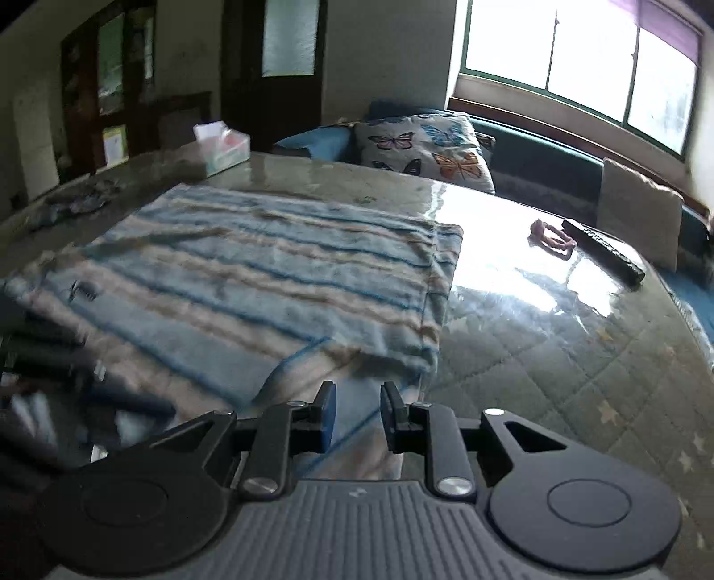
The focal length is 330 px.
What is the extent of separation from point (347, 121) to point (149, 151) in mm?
2045

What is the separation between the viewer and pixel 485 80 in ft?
6.09

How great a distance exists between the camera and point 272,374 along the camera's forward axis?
0.654 feet

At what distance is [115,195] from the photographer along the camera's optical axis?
45.6cm

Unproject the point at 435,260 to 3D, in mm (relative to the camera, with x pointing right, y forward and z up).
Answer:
(78, 323, 48)

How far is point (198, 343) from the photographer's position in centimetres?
21.8

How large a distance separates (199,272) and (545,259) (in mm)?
398

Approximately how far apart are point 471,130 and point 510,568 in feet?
5.86

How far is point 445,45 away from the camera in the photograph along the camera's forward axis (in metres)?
1.42

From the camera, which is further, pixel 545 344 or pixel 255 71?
pixel 255 71

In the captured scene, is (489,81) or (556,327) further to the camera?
(489,81)

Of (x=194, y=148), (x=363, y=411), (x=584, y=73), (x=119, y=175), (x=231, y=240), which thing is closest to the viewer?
(x=363, y=411)

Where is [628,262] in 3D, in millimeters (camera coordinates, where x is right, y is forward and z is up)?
(404, 368, 69)

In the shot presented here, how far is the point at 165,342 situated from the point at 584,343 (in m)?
0.35

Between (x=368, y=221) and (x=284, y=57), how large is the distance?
8.333 feet

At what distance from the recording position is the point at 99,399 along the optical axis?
15.8cm

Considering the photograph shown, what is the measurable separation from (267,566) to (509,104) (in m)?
2.64

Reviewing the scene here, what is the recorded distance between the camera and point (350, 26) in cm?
148.8

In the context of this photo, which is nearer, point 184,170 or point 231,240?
point 231,240

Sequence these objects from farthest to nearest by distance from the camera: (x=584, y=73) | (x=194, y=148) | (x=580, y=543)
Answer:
1. (x=584, y=73)
2. (x=194, y=148)
3. (x=580, y=543)

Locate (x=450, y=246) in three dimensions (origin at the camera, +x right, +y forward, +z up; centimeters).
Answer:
(10.5, 35.5, 7.0)

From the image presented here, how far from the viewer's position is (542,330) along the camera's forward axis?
26.3cm

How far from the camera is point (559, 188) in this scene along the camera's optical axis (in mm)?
1492
